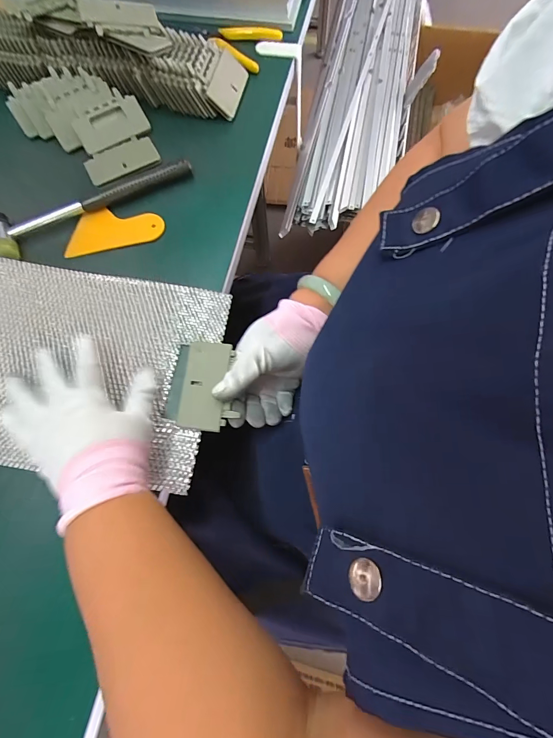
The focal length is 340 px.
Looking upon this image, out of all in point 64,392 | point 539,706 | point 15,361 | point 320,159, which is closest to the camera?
point 539,706

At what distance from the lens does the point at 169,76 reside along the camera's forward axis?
0.409m

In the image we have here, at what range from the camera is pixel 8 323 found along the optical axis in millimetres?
349

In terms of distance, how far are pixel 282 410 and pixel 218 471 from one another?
109mm

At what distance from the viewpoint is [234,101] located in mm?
436

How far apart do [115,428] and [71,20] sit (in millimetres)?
493

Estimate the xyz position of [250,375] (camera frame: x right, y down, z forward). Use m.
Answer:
(-0.024, 0.006, 0.313)

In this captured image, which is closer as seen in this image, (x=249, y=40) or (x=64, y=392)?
(x=64, y=392)

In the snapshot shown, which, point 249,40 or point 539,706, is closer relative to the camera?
point 539,706

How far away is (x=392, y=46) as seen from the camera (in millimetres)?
680

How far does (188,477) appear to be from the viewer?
30.9 centimetres

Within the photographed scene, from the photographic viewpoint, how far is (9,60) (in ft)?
1.421

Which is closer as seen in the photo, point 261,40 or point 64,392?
point 64,392

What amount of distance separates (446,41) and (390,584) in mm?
1100

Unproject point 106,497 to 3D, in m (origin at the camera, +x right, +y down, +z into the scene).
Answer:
(-0.115, 0.087, 0.234)

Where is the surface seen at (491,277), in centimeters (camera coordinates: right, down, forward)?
(9.1, -3.9, 14.6)

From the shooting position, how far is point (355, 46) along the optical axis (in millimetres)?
682

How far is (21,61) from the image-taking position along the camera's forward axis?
43.0 cm

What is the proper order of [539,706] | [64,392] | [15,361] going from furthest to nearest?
[15,361], [64,392], [539,706]

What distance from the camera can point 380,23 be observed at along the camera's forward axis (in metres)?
0.682

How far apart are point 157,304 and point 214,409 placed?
12.8 cm

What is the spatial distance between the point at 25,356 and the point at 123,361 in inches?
3.82

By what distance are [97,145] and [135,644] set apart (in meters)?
0.506
